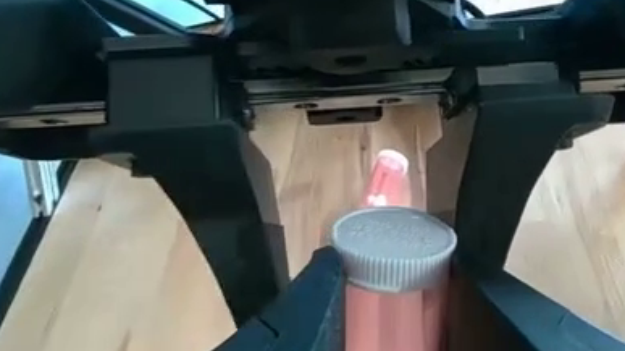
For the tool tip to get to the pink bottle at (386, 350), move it 0.4 cm left, 1.1 cm down and 1.2 cm back.
